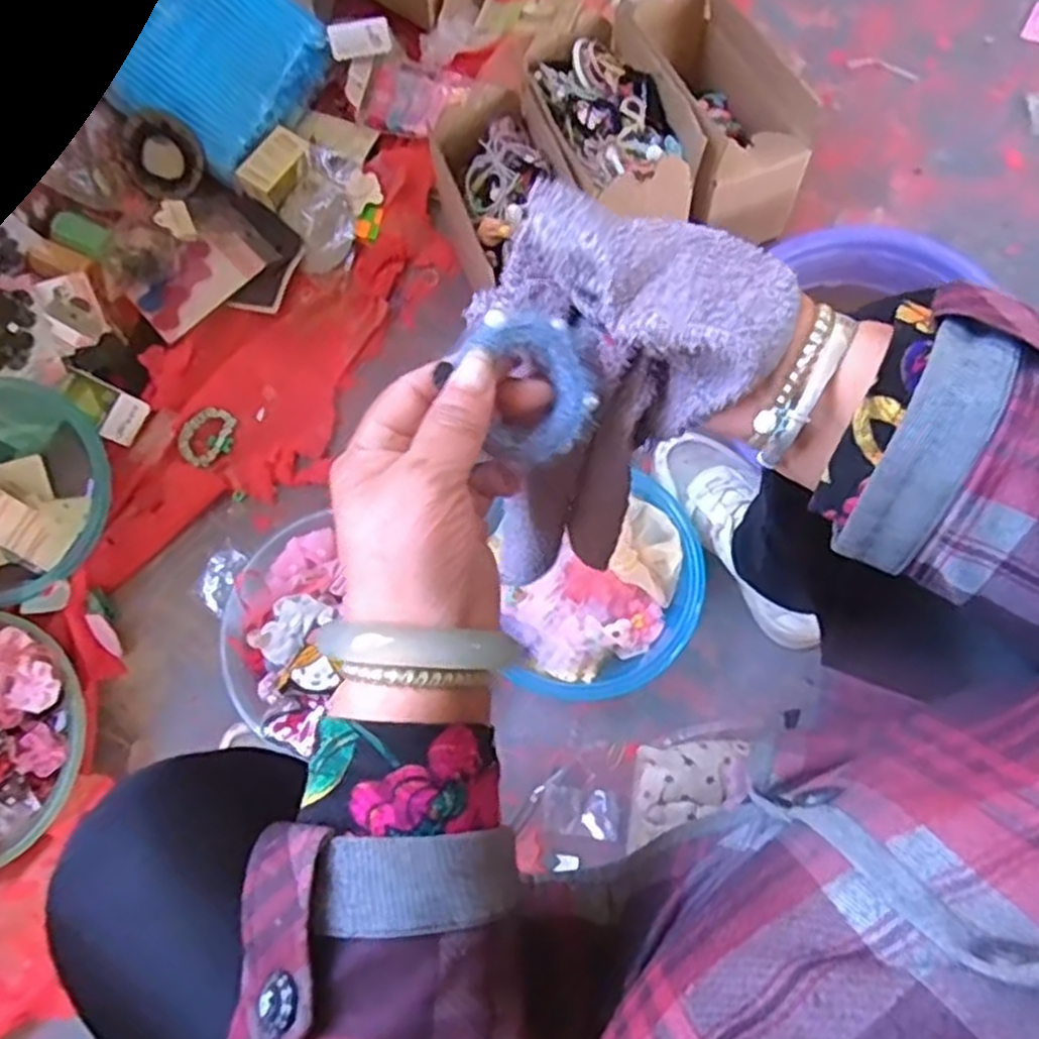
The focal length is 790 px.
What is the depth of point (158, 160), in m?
0.891
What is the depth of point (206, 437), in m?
0.851
